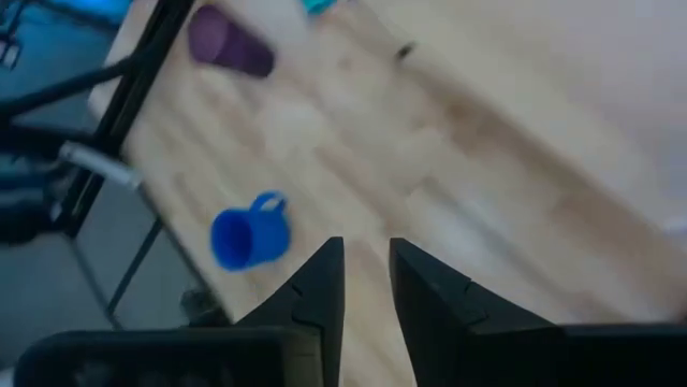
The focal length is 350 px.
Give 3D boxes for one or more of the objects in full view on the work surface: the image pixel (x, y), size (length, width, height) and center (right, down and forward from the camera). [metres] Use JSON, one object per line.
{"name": "blue mug", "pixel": [239, 239], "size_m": [0.105, 0.089, 0.094], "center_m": [-0.134, 0.054, 0.521]}

